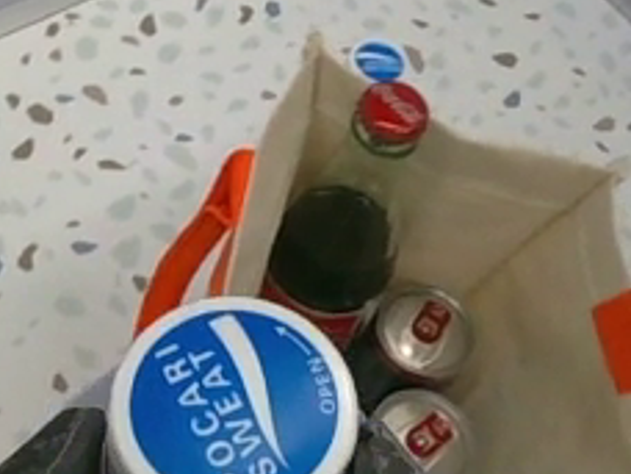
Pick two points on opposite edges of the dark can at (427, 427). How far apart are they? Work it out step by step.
True size ≈ 4.6 cm
Edges: (399, 395), (465, 470)
Size in pixels = √((465 − 399)² + (470 − 395)²) = 100 px
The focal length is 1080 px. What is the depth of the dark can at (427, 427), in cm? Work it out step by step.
Depth = focal length × true size ÷ size in pixels = 1080 × 4.6 ÷ 100 = 49.7 cm
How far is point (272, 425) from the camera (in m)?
0.126
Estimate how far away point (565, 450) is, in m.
0.496
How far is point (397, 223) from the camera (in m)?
0.486
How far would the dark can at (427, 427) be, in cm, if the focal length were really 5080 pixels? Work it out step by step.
Depth = focal length × true size ÷ size in pixels = 5080 × 4.6 ÷ 100 = 233.7 cm
